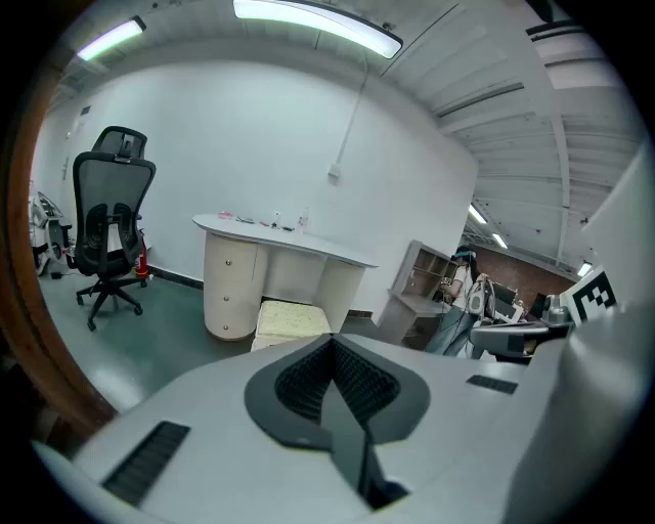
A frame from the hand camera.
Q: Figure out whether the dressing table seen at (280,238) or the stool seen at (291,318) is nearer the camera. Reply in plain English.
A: The stool is closer to the camera.
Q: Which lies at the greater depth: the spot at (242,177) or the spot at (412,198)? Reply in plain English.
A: I think the spot at (412,198).
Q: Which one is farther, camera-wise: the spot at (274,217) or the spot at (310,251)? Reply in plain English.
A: That's the spot at (274,217).
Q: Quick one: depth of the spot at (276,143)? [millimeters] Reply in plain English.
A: I'd estimate 1038 millimetres.
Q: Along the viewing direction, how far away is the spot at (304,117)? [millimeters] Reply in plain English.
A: Estimated at 1015 millimetres.
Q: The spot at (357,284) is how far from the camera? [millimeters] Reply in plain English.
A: Depth: 1071 millimetres.
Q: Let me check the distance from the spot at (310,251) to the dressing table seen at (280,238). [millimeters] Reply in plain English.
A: About 184 millimetres.
